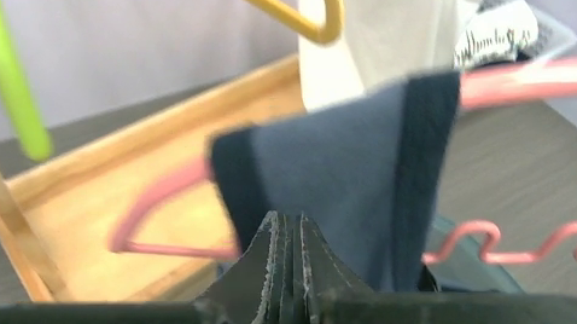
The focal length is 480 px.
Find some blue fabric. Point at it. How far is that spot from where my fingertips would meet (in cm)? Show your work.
Where the fingertips would meet: pixel (290, 226), depth ~ 14.9 cm
Blue fabric: pixel (337, 166), depth ~ 15.5 cm
Forward = object depth - fingertip depth = 15.5 - 14.9 = 0.6 cm
Right of the fingertips ~ 1.5 cm
Down from the fingertips ~ -1.9 cm
Distance = sqrt(forward**2 + right**2 + down**2) = sqrt(0.6**2 + 1.5**2 + (-1.9)**2) = 2.5 cm
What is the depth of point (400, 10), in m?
0.508
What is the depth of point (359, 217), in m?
0.166
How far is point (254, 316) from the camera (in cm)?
7.3
